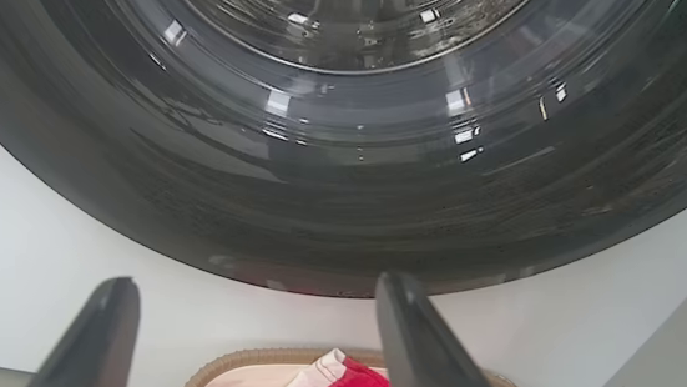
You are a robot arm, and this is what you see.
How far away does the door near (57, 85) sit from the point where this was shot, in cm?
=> 29.9 cm.
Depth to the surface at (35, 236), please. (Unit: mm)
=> 405 mm.
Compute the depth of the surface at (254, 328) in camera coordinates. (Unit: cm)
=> 46.8 cm.
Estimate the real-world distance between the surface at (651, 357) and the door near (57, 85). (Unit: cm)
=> 72.2 cm.
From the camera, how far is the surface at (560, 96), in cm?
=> 33.6 cm.
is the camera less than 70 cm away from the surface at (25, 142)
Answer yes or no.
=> Yes.
